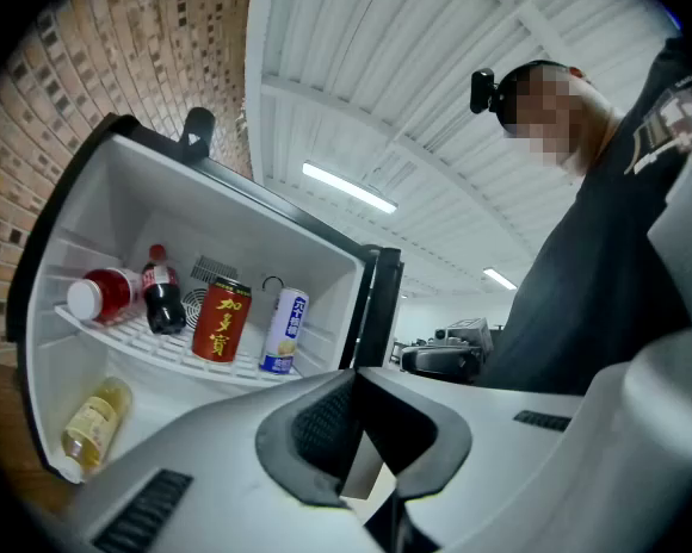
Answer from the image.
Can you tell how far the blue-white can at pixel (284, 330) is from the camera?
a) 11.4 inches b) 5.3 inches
a) 11.4 inches

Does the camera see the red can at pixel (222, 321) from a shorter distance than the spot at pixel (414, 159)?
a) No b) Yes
b) Yes

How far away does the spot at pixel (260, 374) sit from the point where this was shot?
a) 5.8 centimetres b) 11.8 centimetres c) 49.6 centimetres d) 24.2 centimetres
d) 24.2 centimetres

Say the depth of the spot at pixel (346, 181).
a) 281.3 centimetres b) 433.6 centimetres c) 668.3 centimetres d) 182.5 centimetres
d) 182.5 centimetres

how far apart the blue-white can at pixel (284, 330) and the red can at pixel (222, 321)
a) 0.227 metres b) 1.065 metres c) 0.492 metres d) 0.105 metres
d) 0.105 metres

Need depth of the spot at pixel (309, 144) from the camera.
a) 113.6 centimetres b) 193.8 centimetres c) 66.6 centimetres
b) 193.8 centimetres

